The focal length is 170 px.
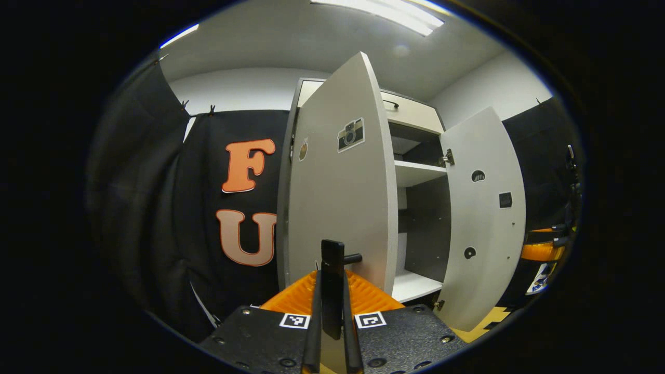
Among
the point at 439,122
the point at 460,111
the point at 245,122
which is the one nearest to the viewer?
the point at 439,122

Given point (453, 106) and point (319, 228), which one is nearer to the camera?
point (319, 228)

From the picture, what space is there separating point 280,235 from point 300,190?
0.115 m

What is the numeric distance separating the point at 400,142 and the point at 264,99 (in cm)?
106.7

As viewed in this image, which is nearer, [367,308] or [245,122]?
[367,308]

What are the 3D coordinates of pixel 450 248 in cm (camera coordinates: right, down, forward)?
(37.2, 20.6, 38.7)

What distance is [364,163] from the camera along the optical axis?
0.158 metres

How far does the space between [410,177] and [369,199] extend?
453 mm

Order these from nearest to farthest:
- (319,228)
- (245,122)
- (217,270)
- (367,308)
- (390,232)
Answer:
(367,308) → (390,232) → (319,228) → (217,270) → (245,122)

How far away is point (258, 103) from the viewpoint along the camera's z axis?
1.012 meters

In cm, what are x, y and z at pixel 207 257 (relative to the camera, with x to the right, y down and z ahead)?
(-61.2, 38.0, 59.3)

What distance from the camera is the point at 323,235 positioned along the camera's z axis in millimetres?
207

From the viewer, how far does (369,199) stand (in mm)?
147

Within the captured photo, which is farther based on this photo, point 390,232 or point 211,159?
point 211,159

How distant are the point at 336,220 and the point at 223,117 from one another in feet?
3.241

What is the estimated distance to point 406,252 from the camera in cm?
64.9

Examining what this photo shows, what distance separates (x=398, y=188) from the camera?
2.301 feet

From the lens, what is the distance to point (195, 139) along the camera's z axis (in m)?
0.634

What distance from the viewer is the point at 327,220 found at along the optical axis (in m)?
0.203

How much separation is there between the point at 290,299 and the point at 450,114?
2.001 m

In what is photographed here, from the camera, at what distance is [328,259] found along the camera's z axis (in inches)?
4.87

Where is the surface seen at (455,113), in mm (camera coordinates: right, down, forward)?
(1271, -883, 1157)

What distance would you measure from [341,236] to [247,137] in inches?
32.05
